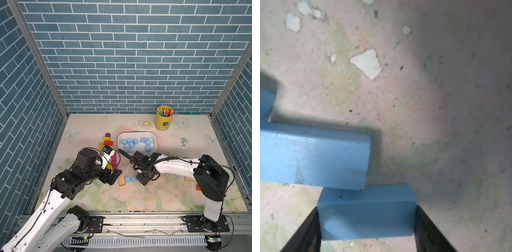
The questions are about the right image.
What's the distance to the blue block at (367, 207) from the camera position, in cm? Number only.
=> 8.2
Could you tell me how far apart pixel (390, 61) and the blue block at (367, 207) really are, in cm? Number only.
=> 7.9
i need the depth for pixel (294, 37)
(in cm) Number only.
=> 6.8
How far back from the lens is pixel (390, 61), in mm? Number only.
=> 81
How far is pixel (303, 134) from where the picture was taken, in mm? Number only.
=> 69
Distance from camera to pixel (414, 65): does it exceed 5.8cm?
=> Yes.
